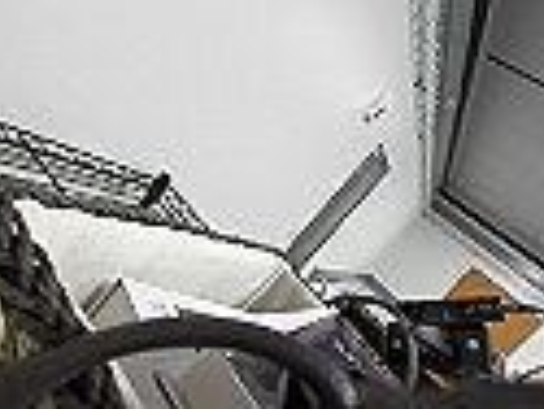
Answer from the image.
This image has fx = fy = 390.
(1) what is distance between the surface at 93,71 and the surface at 289,32
In feet, please. Digits only.
Solution: 1.5
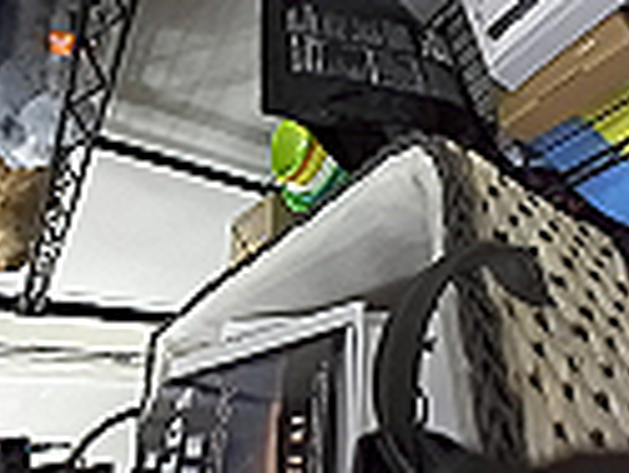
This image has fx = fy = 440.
(2) what is distance between the surface at 7,123 and the surface at 410,27
In feet, please. Digits only.
Solution: 1.5
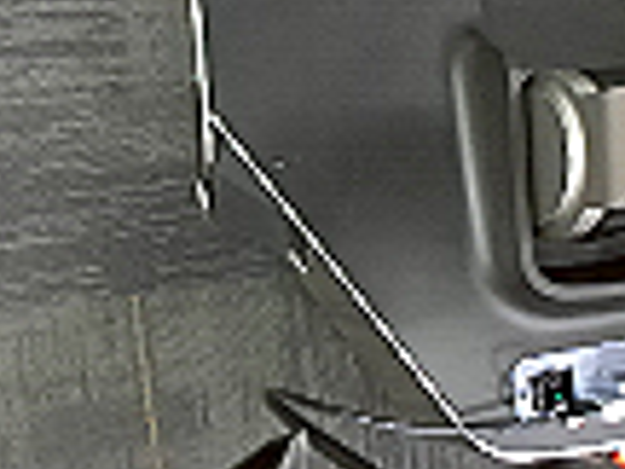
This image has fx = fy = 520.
(3) what is distance between the surface at 269,60 and the surface at 361,188
In feet, please. Digits only.
Solution: 0.4
